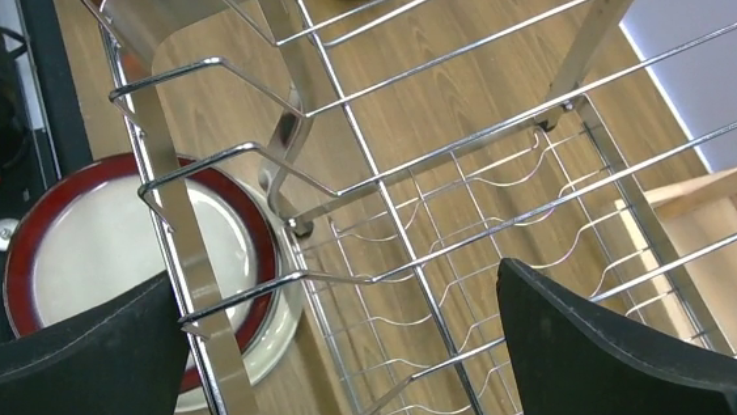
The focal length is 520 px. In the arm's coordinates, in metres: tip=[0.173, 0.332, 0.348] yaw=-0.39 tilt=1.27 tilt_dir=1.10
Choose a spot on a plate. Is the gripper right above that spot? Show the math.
Plate: at (117, 241)
Where the gripper would land: (271, 367)
Error right in the picture ~ -0.132 m
Error up in the picture ~ 0.095 m
Picture right, in the arm's axes = (cos(yaw), sin(yaw)) = (cos(-0.39), sin(-0.39)) = (0.925, -0.380)
Picture up, in the arm's axes = (-sin(yaw), cos(yaw)) = (0.380, 0.925)
Move = error right * picture right + error up * picture up = -0.132 * (0.925, -0.380) + 0.095 * (0.380, 0.925) = (-0.086, 0.138) m
Target = tip + move = (0.173, 0.332) + (-0.086, 0.138) = (0.087, 0.470) m
Length of the move = sqrt((-0.086)**2 + 0.138**2) = 0.163 m
Lined up (within 0.02 m)? 0.163 >= 0.02, so no
